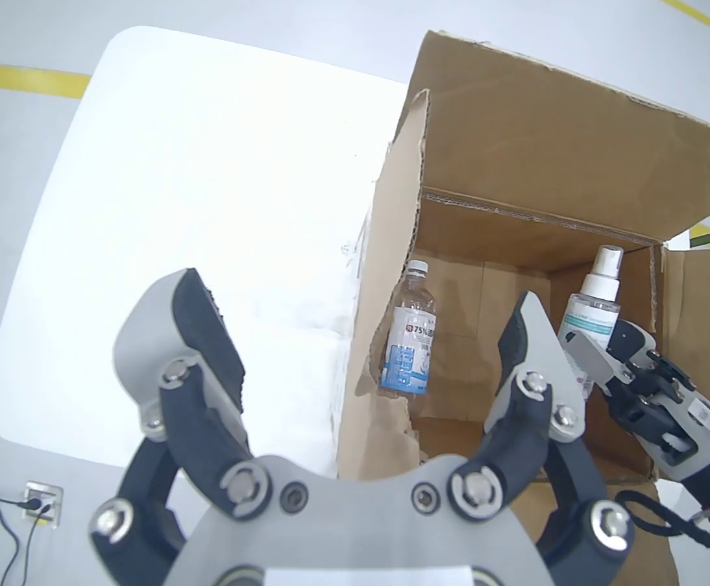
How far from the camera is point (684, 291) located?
279 millimetres

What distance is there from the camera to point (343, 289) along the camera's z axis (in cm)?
41.8

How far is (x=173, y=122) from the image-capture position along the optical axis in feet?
1.360

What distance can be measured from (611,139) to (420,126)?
0.511 ft

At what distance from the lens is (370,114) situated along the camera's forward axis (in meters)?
0.449

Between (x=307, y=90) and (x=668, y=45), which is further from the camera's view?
(x=668, y=45)

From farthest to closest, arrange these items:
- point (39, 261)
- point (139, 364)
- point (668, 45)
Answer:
1. point (668, 45)
2. point (39, 261)
3. point (139, 364)

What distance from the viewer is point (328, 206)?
42.8cm

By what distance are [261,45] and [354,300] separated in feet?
3.958

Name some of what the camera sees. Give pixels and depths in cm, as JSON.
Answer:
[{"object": "open cardboard box", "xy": [542, 148], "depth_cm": 21.6}, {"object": "blue label", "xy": [408, 339], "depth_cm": 35.3}, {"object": "white-capped spray bottle", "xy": [592, 307], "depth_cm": 26.2}]

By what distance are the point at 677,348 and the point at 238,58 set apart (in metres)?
0.650

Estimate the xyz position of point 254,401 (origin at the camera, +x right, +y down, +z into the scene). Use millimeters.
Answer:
(-125, 134, 390)

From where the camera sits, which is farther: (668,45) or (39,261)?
(668,45)

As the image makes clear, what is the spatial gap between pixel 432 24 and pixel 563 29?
67.2 cm

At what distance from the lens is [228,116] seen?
1.392 ft

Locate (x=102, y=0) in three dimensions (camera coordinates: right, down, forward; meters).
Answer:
(-0.966, -1.107, 1.034)

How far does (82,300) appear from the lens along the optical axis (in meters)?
0.379

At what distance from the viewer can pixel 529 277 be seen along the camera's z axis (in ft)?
1.455
